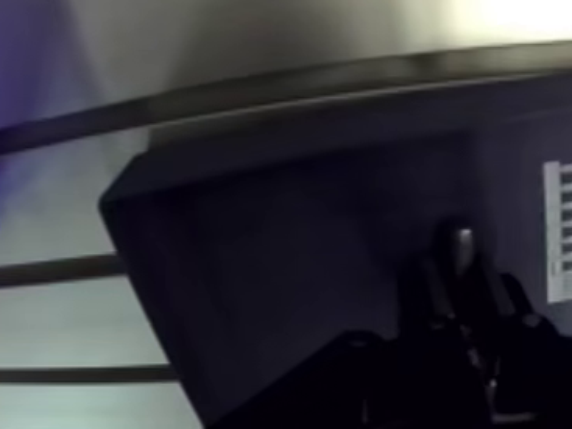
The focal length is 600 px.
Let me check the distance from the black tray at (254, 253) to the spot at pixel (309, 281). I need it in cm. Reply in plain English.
Somewhere around 1.9 centimetres.
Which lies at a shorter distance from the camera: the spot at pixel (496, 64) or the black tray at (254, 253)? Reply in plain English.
Pretty sure it's the spot at pixel (496, 64).
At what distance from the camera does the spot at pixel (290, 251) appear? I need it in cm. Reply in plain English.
Its depth is about 17.8 centimetres.
